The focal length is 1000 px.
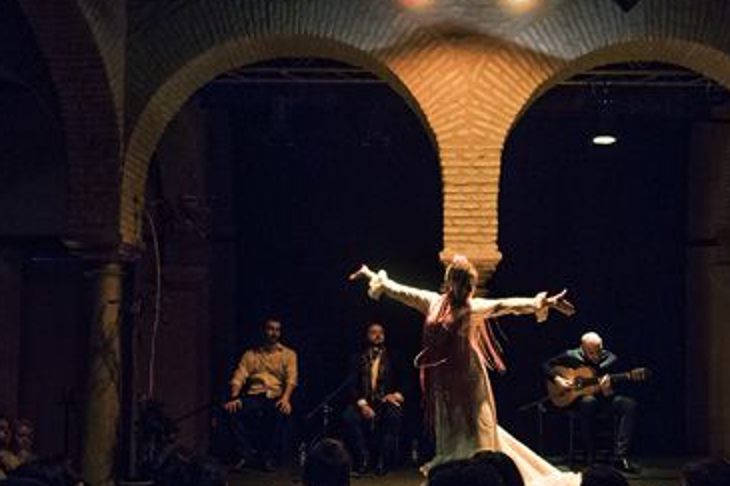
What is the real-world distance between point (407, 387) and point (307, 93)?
3.82m

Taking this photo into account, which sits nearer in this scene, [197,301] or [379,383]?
[379,383]

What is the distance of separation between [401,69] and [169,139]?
13.7 feet

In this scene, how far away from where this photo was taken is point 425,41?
8437 mm

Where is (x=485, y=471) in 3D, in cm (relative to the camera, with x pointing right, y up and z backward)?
(28, -54, -233)

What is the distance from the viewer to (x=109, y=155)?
8.59 m

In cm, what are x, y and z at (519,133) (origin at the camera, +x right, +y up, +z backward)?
(197, 139, -1276)

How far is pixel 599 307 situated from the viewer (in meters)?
12.6

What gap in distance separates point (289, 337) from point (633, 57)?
5906 millimetres

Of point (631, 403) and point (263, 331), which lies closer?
point (631, 403)

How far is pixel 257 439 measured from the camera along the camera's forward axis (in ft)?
33.7

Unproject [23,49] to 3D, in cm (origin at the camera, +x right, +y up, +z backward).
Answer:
(-297, 168, -935)

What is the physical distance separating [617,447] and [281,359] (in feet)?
12.1

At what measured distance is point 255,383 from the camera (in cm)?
1041

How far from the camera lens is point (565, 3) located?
331 inches

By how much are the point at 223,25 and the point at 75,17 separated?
4.17ft

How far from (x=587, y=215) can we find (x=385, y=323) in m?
2.93

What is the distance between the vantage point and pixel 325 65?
1117 cm

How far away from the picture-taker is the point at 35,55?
30.8 ft

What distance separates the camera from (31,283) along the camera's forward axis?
503 inches
